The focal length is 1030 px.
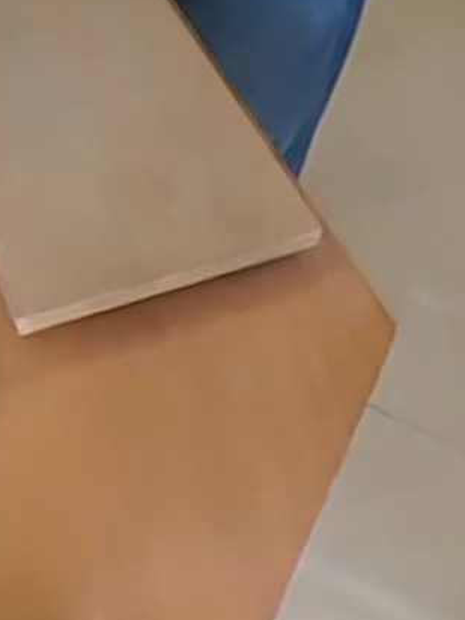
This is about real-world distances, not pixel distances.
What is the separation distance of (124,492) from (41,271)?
0.385 feet

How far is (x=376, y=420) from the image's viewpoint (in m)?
0.48

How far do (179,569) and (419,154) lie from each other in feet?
5.30

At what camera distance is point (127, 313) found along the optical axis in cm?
54.0

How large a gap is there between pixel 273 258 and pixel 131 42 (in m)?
0.18

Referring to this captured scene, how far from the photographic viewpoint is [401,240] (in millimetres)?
1964

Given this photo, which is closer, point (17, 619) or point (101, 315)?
point (17, 619)

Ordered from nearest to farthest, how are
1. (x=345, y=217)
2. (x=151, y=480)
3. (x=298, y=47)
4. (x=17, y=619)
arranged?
(x=17, y=619) → (x=151, y=480) → (x=298, y=47) → (x=345, y=217)

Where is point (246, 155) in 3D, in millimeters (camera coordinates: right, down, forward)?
(8, -88, 586)

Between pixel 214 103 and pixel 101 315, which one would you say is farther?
pixel 214 103

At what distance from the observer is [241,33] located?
37.64 inches

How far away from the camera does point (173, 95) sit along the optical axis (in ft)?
2.00

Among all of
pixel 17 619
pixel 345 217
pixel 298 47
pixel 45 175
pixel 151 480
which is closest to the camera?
pixel 17 619

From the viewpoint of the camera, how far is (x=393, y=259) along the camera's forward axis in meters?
1.96

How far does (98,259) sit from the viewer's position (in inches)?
21.19

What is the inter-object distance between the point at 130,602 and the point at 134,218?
196mm

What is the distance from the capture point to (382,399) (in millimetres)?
494

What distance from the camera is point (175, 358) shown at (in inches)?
21.40

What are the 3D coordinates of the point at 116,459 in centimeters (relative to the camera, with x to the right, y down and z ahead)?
(-5.6, 7.1, 51.3)

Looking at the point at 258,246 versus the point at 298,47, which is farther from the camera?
the point at 298,47

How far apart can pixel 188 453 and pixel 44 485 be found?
71 millimetres

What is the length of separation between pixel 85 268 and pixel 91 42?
0.18 meters

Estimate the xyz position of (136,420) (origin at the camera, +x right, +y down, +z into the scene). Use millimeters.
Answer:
(-48, 54, 526)
